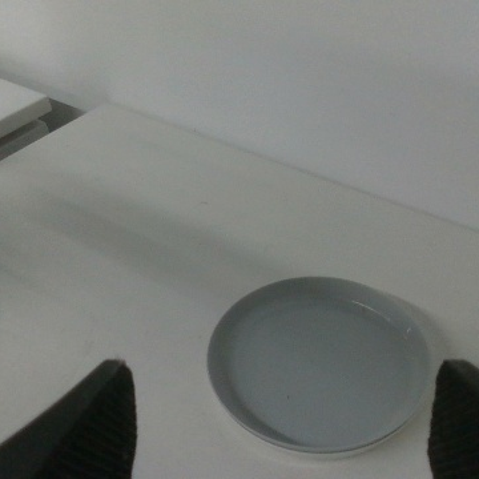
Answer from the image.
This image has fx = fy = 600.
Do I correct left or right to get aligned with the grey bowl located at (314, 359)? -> right
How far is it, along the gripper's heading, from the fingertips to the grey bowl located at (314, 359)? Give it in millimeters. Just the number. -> 348
